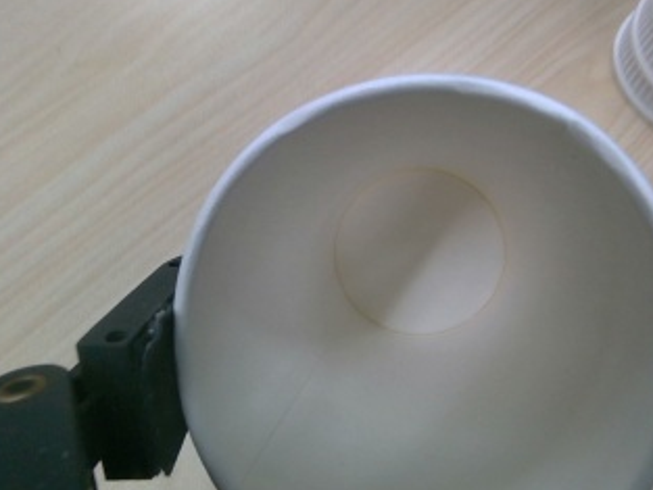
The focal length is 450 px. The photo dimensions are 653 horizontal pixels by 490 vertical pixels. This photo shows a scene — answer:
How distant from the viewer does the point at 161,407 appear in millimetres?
72

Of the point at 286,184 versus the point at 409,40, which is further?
the point at 409,40

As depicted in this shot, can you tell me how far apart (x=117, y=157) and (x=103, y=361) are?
0.517 feet

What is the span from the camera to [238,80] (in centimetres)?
21.0

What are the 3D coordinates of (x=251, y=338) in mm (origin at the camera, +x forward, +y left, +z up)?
(91, 15, -19)

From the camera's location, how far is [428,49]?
0.685 feet

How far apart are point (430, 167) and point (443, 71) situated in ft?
0.400

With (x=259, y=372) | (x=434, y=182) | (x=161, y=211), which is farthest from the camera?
(x=161, y=211)

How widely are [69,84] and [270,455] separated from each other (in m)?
0.203

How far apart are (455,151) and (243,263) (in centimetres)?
4.7

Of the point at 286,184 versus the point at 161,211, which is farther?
the point at 161,211

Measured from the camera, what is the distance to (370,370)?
0.365ft

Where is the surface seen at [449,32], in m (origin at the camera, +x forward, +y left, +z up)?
(0.211, -0.059, 0.101)

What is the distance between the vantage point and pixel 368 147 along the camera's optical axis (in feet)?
0.285

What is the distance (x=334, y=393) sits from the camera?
0.100m

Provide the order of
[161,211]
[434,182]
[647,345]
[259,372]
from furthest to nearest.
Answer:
[161,211] → [434,182] → [259,372] → [647,345]

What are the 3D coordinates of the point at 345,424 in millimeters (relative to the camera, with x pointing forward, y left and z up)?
(94, -4, -38)

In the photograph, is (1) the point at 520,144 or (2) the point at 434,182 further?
(2) the point at 434,182

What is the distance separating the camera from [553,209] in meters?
0.085

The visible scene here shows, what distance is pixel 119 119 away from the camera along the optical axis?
8.16 inches

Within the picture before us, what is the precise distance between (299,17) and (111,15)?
0.091 meters

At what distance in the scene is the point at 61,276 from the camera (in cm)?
18.9

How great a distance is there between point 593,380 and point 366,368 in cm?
5.0
